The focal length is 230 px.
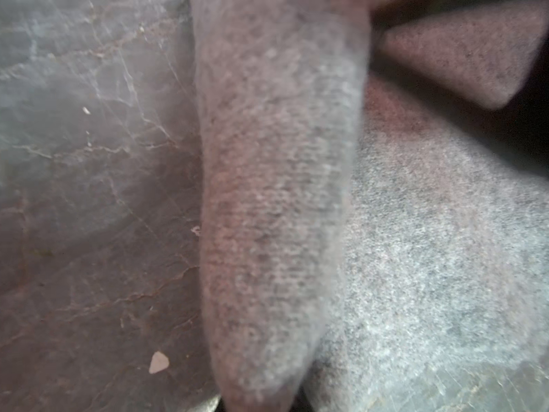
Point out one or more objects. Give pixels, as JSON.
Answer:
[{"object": "plain grey knitted scarf", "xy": [274, 214]}]

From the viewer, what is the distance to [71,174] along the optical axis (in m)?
0.107

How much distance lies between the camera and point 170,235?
0.115 m

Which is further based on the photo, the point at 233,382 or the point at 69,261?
the point at 69,261

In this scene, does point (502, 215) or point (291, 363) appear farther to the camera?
point (502, 215)

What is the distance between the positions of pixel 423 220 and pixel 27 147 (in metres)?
0.190

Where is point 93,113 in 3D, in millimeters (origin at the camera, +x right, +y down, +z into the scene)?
(-93, -44, 113)

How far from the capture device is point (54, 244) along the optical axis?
10.1 centimetres

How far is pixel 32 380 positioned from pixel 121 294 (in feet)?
0.147

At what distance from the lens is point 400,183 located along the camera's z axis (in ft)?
0.364

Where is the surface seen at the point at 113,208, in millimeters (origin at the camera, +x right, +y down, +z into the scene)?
(-79, 1, 110)

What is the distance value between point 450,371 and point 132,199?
0.184m

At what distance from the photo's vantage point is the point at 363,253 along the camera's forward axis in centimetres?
10.6

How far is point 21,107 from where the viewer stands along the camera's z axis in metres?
0.105

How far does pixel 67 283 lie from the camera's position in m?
0.101

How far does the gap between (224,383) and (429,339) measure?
0.100 m

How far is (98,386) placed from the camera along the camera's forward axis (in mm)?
99
